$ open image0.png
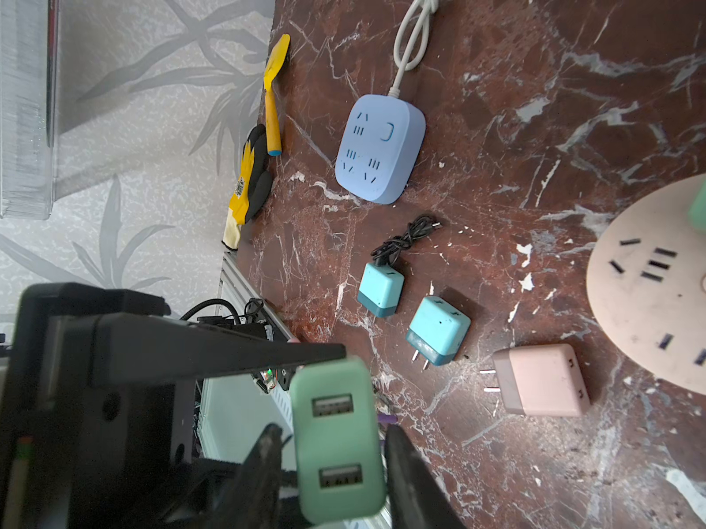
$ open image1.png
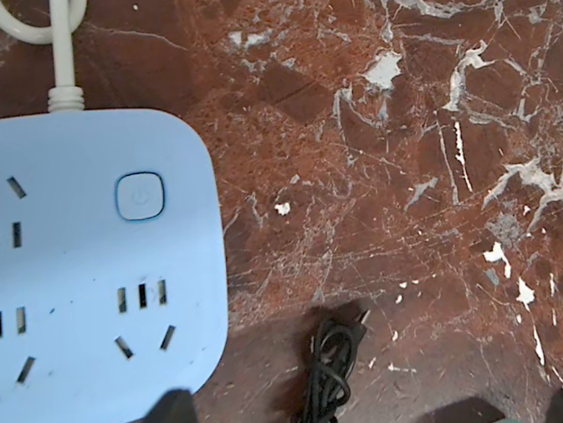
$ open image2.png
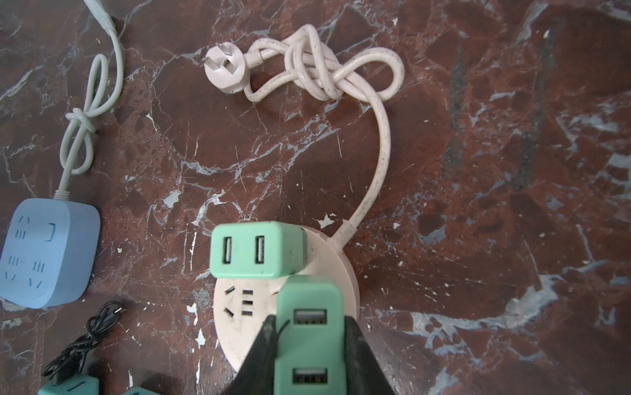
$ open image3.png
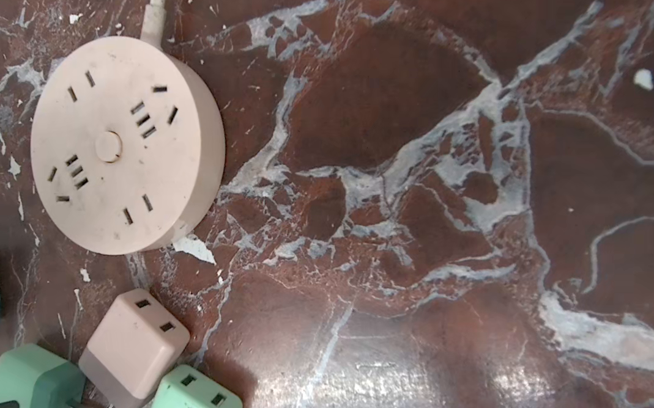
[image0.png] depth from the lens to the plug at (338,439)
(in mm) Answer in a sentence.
The camera is 87 millimetres from the plug at (338,439).
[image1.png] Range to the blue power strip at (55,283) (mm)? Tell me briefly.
Around 205 millimetres.
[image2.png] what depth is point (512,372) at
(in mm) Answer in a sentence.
It's about 131 millimetres away.
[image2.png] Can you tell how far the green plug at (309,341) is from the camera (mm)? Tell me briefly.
Roughly 80 millimetres from the viewpoint.
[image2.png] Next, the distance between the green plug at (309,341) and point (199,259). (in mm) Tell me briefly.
156 millimetres or so.
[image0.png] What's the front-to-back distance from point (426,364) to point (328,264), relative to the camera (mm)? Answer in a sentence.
My estimate is 127 millimetres.
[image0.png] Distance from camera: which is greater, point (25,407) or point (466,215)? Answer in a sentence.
Point (466,215) is farther.
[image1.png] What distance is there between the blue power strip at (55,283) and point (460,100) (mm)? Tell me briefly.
About 188 millimetres apart.
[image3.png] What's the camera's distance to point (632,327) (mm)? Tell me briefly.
186 millimetres.
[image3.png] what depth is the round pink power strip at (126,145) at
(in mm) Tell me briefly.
Approximately 186 millimetres.
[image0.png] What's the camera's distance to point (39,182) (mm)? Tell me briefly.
Maybe 439 millimetres.
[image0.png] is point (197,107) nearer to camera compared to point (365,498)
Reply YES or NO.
NO
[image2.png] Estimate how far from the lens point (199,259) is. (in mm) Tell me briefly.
Somewhere near 202 millimetres.
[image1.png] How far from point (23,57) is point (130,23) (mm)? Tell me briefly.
~41 millimetres
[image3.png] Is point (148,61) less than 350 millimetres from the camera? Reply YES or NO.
YES
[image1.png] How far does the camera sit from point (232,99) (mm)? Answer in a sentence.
I'd estimate 248 millimetres.
